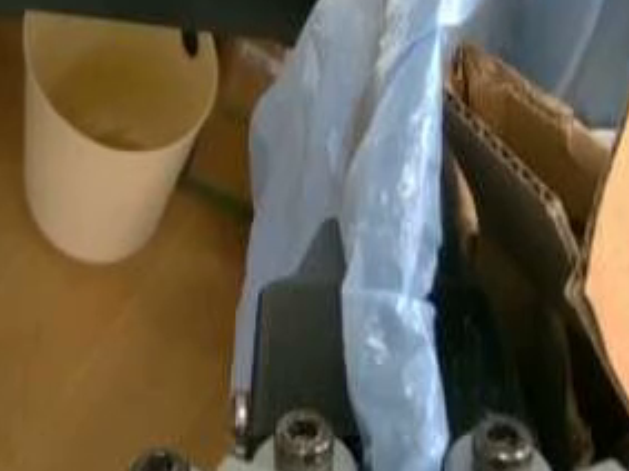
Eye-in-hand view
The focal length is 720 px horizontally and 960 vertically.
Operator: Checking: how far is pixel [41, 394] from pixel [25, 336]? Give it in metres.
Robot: That's roughly 0.062 m.
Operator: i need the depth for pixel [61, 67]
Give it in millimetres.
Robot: The depth is 938 mm.
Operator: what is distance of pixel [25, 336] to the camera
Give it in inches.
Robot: 35.8 in or so.
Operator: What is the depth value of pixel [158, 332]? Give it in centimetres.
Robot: I'd say 98.7 cm.
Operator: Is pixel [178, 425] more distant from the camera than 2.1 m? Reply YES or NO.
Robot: NO.
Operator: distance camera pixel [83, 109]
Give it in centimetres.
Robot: About 100.2 cm from the camera.
